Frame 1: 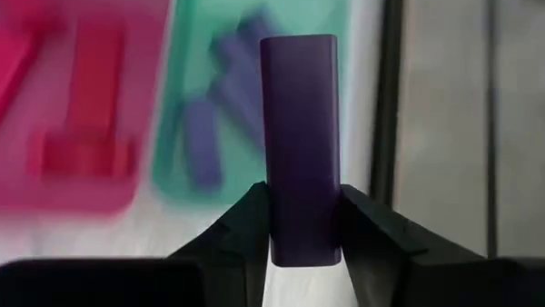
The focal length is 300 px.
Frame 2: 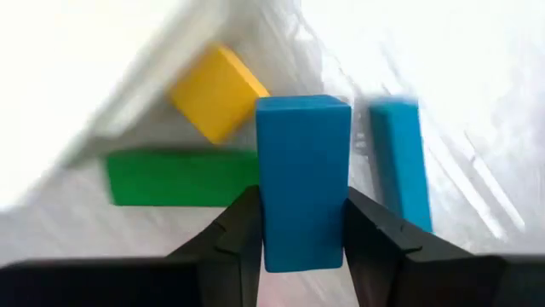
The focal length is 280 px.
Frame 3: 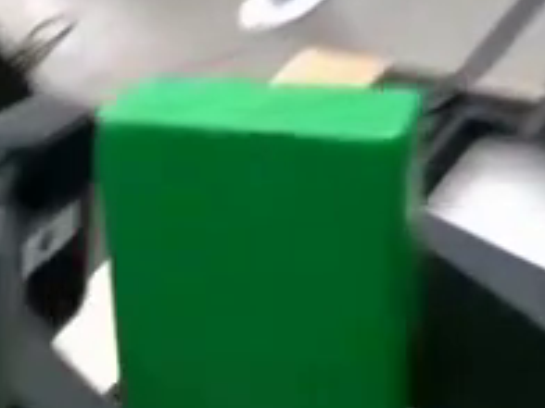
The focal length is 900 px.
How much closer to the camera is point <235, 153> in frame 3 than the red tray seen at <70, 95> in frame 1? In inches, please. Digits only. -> 5.4
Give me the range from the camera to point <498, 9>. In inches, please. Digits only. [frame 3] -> 73.4
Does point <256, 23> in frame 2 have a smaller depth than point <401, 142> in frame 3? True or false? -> False
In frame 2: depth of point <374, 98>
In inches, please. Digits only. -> 5.6
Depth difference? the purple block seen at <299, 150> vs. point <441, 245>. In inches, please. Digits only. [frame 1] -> 1.0
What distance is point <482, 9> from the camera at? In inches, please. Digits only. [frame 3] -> 74.7
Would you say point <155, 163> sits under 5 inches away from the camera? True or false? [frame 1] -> False
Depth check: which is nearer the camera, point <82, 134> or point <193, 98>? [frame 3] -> point <193, 98>
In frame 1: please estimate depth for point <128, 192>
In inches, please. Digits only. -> 8.9
